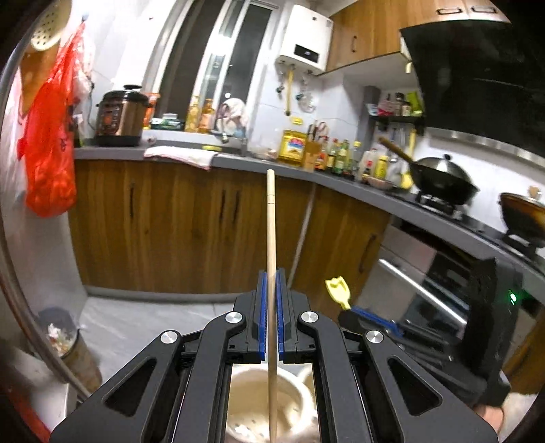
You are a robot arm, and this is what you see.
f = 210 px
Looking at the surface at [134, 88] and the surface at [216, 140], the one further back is the surface at [216, 140].
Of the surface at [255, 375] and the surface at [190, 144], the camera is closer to the surface at [255, 375].
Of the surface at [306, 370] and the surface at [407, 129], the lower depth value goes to the surface at [306, 370].
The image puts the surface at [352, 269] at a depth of 75.5 centimetres.
